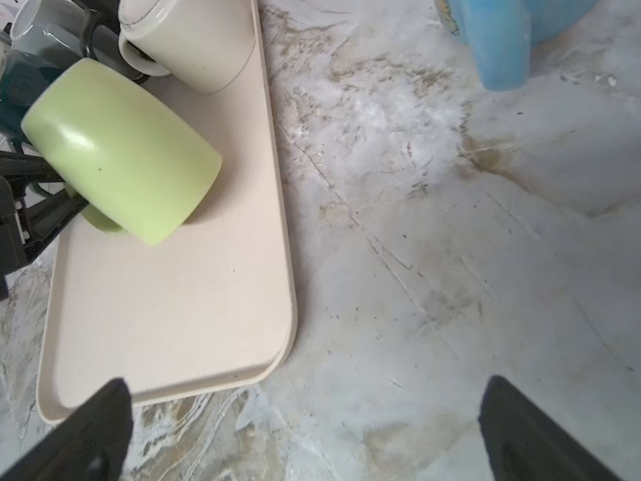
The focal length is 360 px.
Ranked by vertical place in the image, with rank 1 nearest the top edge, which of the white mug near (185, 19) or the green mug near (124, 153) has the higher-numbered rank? the green mug
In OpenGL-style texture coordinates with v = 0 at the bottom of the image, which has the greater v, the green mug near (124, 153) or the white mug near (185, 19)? the white mug
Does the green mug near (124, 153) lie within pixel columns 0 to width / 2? yes
